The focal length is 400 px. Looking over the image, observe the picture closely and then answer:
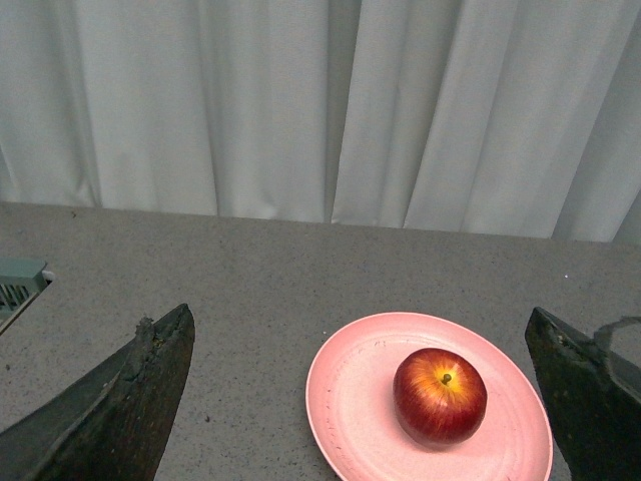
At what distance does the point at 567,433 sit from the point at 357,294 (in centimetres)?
46.2

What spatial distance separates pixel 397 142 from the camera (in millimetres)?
622

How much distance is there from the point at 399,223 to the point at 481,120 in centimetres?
21.1

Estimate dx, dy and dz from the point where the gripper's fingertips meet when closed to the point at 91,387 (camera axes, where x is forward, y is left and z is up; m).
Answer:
(-0.033, 0.050, -0.006)

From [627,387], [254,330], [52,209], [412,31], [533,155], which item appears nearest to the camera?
[627,387]

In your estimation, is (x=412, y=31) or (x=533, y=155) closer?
(x=412, y=31)

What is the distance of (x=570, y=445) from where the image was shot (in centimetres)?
8.4

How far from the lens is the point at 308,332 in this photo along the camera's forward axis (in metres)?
0.480

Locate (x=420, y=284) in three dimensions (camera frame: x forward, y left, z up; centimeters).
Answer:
(57.3, -14.4, -5.4)

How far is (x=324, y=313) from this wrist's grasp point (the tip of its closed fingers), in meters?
0.412

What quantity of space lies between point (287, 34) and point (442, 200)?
348 mm

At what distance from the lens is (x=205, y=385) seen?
40.6 centimetres

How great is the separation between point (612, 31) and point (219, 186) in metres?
0.610

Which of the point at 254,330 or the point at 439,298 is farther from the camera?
the point at 439,298

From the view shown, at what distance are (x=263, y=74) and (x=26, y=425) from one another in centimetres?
57.5

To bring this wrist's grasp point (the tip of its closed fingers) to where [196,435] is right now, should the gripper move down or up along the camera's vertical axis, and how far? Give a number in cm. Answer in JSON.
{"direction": "down", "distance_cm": 15.3}

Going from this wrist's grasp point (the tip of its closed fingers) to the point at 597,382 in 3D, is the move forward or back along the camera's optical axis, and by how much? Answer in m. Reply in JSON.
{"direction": "back", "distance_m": 0.026}

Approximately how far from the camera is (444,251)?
0.651 metres

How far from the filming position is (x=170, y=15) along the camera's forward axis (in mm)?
527

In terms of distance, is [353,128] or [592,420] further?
[353,128]

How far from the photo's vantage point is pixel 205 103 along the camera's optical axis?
1.966 feet

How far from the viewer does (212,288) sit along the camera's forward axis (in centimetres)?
53.5

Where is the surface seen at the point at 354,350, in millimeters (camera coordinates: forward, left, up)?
(444, -38, -115)

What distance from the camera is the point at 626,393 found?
7.0 centimetres

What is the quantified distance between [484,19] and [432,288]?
0.362 meters

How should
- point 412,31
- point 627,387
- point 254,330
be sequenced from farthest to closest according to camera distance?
point 412,31 > point 254,330 > point 627,387

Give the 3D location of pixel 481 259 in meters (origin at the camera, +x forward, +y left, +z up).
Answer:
(0.640, -0.259, -0.020)
